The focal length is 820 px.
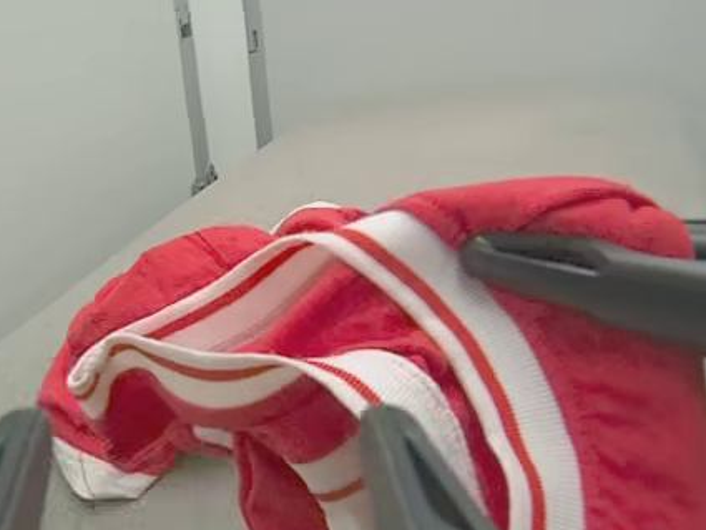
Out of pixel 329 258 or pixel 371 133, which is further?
pixel 371 133

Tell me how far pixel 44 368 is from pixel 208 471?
0.632 feet

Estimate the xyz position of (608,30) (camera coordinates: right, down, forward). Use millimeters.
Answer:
(365, -335, 1297)

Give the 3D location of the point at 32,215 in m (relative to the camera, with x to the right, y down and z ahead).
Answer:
(-0.422, -0.069, 1.046)

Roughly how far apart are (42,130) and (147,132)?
30.1 cm

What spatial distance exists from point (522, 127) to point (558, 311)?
866 millimetres

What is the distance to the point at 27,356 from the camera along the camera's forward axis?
0.566 meters

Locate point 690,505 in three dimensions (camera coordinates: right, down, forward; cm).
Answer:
(7.3, 5.3, 18.3)

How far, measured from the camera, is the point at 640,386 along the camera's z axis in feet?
0.617

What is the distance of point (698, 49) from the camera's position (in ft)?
4.199

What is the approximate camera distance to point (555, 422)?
0.183m

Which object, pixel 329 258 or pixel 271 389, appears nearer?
pixel 271 389

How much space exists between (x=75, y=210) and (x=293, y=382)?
1071 mm

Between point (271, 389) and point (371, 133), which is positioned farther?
point (371, 133)

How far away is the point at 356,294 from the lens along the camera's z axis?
17.7 cm

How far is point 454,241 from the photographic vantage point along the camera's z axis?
0.187 meters

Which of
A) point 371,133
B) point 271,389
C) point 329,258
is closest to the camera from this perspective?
point 271,389

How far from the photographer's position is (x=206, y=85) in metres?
1.520

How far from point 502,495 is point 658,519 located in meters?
0.039

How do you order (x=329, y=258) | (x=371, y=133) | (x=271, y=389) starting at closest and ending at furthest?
(x=271, y=389), (x=329, y=258), (x=371, y=133)

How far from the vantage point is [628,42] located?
129.6 cm

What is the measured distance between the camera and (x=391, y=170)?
870 mm

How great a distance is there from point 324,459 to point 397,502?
64mm
